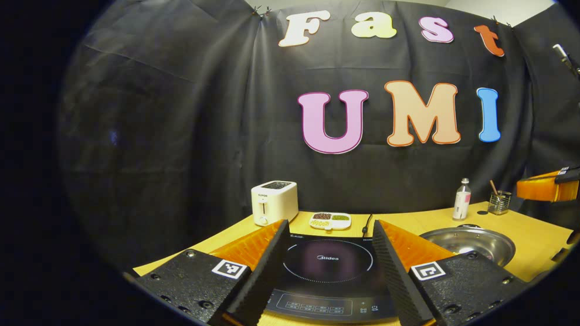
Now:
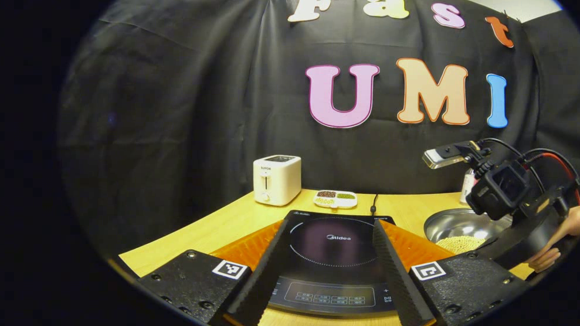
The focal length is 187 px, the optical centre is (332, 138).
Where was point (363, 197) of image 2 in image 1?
[357, 217]
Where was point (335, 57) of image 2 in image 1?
[325, 83]
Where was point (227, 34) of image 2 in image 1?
[220, 63]
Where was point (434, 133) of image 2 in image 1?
[425, 153]
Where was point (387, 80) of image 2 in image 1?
[377, 104]
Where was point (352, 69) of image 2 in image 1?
[342, 95]
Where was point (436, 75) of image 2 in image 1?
[425, 95]
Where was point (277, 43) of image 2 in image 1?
[269, 69]
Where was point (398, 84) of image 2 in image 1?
[387, 108]
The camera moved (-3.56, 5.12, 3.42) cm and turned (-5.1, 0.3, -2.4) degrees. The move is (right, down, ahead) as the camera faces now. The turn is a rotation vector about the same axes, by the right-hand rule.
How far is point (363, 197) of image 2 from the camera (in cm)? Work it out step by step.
Match in image 1: (357, 217)
Lens distortion: too large to triangulate
Depth ≈ 72.8 cm
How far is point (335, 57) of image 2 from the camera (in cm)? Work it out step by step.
Match in image 1: (325, 83)
Lens distortion: too large to triangulate
Depth ≈ 77.0 cm
